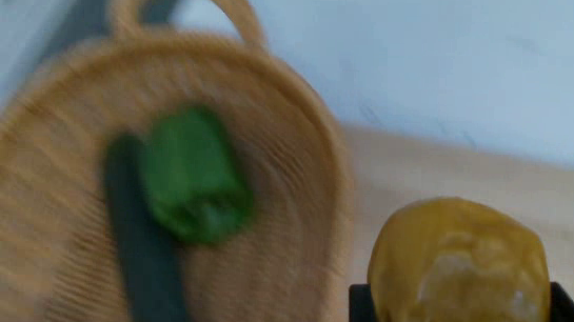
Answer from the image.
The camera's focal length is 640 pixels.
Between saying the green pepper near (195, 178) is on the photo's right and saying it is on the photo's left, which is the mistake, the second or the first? the first
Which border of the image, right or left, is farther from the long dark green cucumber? right
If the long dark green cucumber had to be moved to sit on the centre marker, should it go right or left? right
